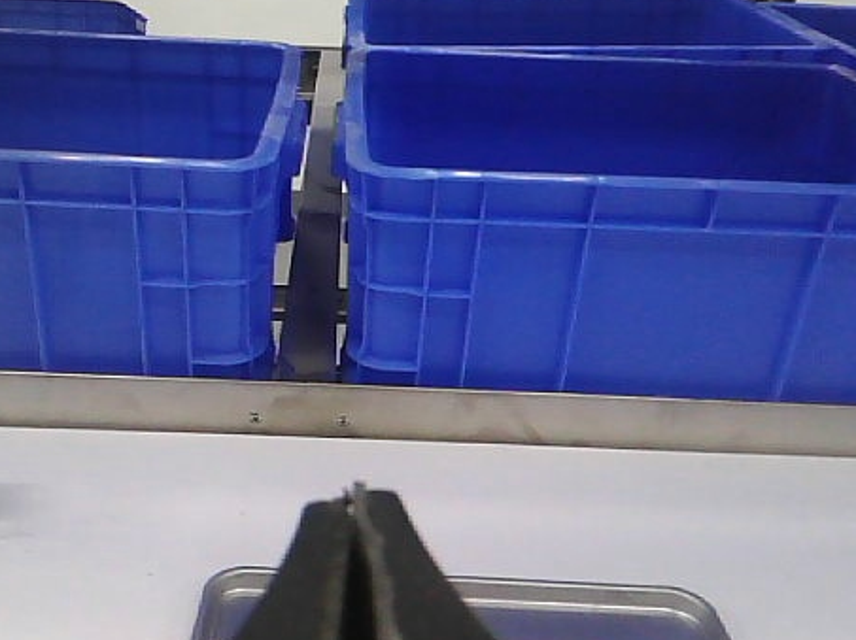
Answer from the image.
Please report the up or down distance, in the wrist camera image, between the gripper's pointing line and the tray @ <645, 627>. Down 215 mm.
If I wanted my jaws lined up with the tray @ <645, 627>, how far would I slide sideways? Right 139 mm.
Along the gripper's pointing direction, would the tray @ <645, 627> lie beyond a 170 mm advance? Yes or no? Yes.
